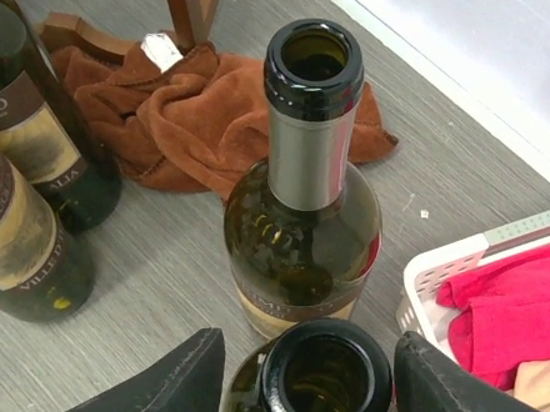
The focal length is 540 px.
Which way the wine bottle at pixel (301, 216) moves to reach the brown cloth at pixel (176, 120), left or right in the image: left.
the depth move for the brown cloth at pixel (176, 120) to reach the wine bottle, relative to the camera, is closer
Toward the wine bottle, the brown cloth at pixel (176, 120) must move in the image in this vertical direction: down.
